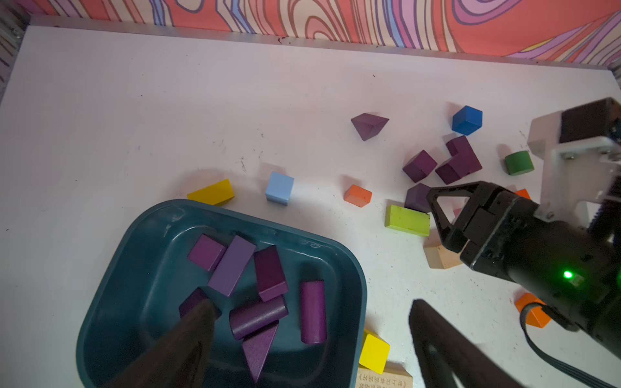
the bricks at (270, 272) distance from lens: 24 centimeters
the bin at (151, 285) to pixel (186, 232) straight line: 6 centimeters
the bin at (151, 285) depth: 24 centimeters
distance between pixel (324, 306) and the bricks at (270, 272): 7 centimeters
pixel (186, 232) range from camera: 27 centimeters
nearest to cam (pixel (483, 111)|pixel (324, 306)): pixel (324, 306)
